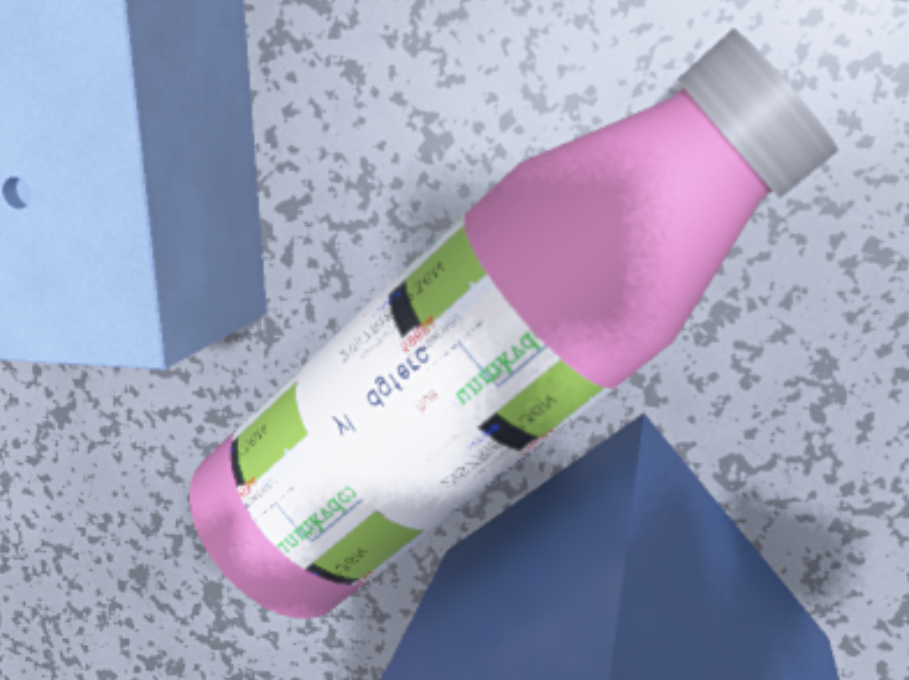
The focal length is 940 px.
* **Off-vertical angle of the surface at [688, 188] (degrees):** 70
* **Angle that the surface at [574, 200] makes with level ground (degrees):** 36
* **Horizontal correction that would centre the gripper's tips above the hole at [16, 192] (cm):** 12
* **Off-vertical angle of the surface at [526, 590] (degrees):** 0
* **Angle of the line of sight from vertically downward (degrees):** 20
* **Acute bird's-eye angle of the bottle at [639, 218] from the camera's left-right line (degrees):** 43
